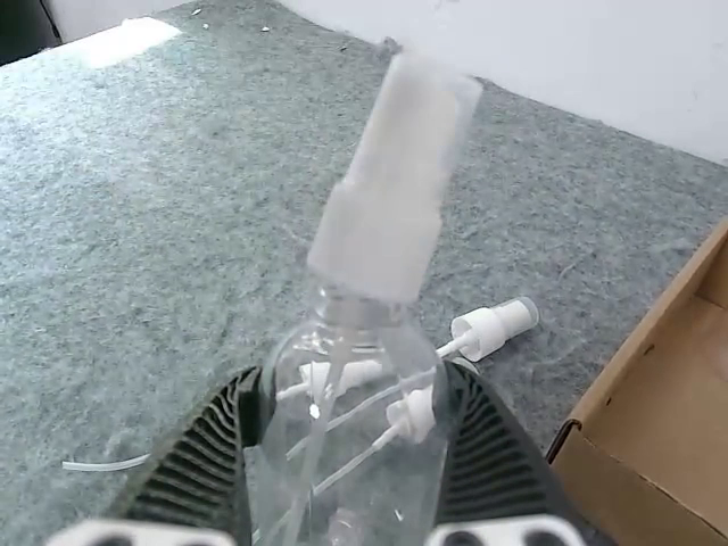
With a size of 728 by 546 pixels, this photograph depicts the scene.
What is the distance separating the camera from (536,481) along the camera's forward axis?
0.09 meters

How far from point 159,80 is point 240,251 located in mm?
203

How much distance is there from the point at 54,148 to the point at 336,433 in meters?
0.34

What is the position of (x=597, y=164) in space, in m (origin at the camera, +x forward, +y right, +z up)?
(0.344, 0.150, 0.073)

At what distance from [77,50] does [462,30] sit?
1.069ft

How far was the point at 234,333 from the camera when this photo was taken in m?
0.25

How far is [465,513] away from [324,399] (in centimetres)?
4.0

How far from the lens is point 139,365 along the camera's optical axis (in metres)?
0.24

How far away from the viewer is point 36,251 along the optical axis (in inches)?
11.45

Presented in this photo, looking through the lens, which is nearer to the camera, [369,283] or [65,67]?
[369,283]

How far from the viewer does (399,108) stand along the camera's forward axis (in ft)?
0.35

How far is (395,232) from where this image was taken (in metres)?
0.11

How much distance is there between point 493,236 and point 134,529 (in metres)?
0.25

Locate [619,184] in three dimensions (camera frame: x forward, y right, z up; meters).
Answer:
(0.331, 0.158, 0.057)

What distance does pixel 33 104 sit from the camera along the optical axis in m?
0.39

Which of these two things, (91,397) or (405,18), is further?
(405,18)

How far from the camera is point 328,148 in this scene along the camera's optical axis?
0.34 meters

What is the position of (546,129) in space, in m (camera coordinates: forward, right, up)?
(0.371, 0.124, 0.105)

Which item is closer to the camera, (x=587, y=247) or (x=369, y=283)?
(x=369, y=283)

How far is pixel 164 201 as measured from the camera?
0.31 m

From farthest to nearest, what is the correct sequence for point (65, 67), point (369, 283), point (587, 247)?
point (65, 67) → point (587, 247) → point (369, 283)

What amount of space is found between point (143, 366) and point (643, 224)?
0.936 ft

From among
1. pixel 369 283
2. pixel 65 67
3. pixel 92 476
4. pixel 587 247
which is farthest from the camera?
pixel 65 67
